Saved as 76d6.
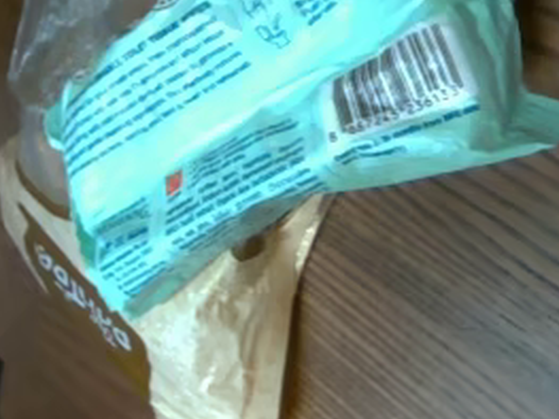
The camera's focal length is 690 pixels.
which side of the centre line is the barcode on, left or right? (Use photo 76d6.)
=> Right.
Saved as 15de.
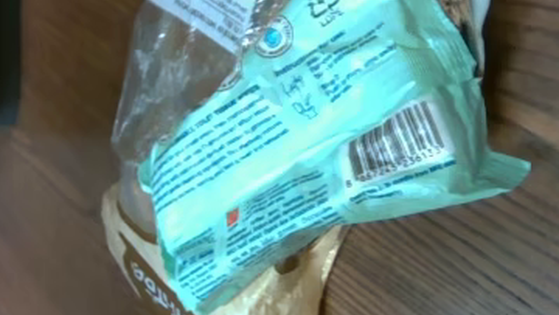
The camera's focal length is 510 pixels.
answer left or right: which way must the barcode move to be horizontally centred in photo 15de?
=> Left.
